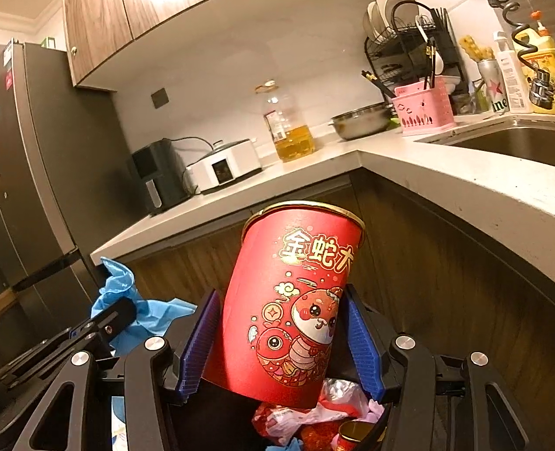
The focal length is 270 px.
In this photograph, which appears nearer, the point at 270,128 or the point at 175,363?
the point at 175,363

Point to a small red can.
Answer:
[348,437]

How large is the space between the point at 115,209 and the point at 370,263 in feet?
3.422

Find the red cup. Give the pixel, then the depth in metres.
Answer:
[291, 306], 0.095 metres

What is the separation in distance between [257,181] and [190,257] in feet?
1.034

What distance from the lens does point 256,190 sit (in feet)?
2.326

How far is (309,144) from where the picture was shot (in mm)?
993

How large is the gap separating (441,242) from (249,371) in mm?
386

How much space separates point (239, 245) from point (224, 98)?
764 millimetres

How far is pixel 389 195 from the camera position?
0.592 meters

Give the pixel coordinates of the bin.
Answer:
[213,442]

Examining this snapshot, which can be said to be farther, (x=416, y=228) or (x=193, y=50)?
(x=193, y=50)

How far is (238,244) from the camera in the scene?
2.540 feet

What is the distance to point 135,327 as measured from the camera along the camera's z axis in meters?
0.143

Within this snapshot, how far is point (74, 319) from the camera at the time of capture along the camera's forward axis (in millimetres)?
776

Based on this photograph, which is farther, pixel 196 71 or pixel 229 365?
pixel 196 71

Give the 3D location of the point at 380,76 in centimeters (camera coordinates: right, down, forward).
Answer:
(48.2, -69.9, 104.1)

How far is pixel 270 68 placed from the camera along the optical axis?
1087 mm

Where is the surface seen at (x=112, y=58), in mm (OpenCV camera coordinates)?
(-687, -692, 784)

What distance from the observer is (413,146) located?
43.9 centimetres
